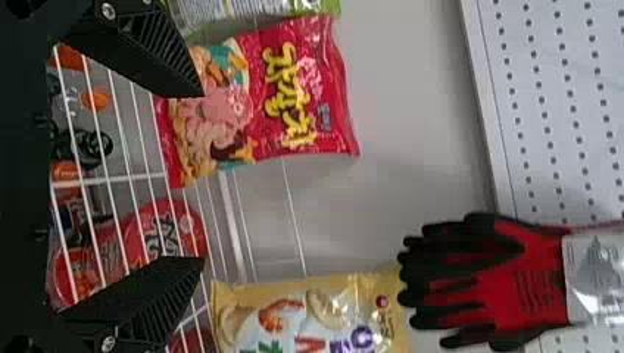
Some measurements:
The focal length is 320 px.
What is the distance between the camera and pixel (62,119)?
Its depth is about 44.8 centimeters.

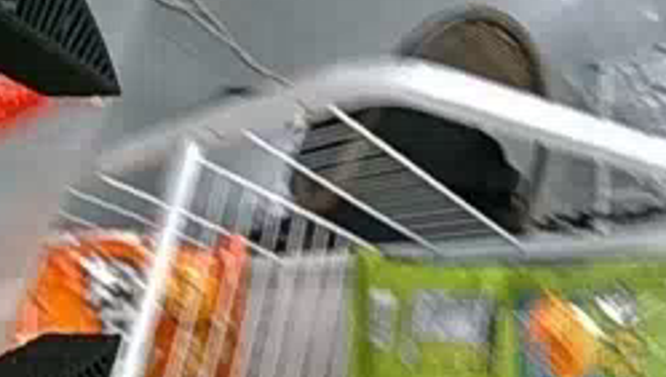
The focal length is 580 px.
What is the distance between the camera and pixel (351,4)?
Its depth is about 148.2 centimeters.

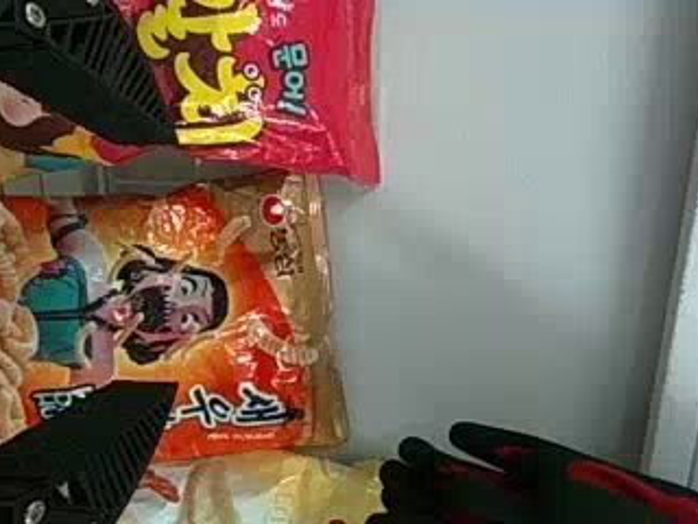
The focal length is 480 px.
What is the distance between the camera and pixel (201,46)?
Its depth is about 19.9 centimeters.

